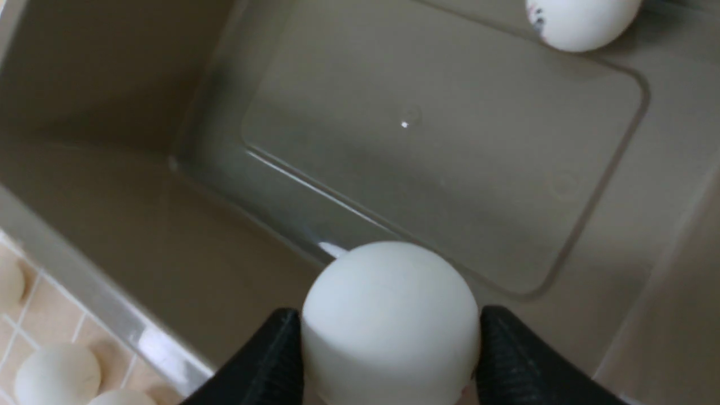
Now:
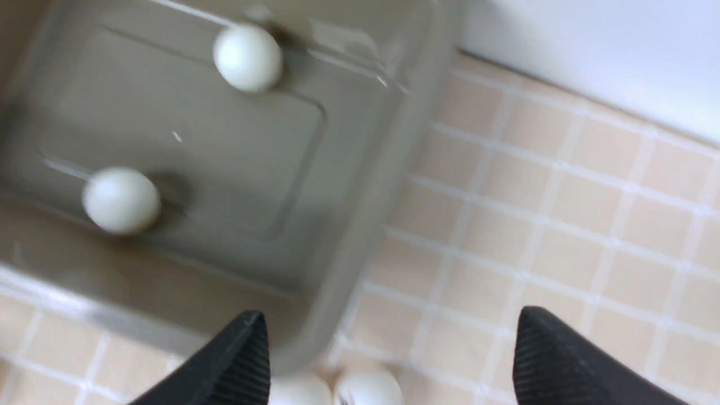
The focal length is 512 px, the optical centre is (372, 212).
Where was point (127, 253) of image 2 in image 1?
hidden
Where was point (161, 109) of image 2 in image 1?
[390, 85]
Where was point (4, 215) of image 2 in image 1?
[184, 219]
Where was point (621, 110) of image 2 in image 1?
out of view
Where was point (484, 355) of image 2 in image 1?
out of view
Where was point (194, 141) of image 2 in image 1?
[430, 136]
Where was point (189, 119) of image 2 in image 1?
[427, 102]
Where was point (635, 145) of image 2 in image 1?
out of view
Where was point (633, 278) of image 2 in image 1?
out of view
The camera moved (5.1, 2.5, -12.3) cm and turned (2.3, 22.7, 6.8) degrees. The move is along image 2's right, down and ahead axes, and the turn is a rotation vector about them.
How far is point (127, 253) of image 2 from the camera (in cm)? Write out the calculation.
Same point in image 1: hidden, so can't triangulate
Estimated depth ≈ 31.5 cm
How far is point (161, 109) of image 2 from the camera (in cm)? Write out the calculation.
Same point in image 1: (390, 85)
Lens distortion: small
With the camera's turn undone = (390, 85) rotated by (-2.3, -22.7, -6.8) degrees = (164, 110)
Parallax in x = 164 − 161 = 3 px, too small to triangulate
Estimated depth ≈ 34.8 cm
